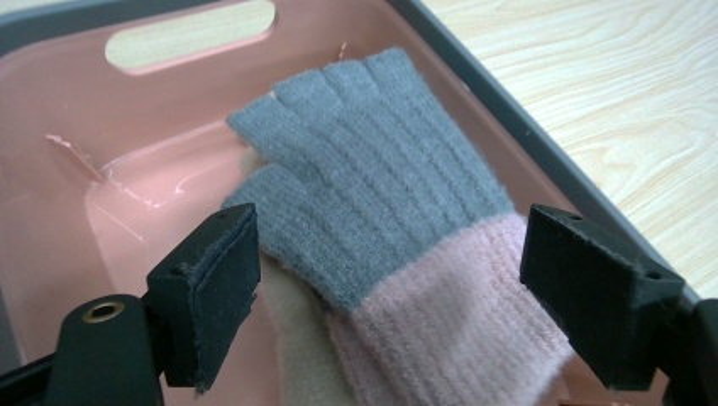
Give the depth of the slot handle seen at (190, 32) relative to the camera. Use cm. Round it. 27 cm.
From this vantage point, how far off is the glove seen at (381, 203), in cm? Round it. 15 cm.
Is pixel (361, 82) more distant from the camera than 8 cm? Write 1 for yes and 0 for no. 1
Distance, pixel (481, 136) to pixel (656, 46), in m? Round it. 0.31 m.
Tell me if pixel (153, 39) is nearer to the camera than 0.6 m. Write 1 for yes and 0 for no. 1
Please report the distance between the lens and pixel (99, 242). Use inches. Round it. 8 in.
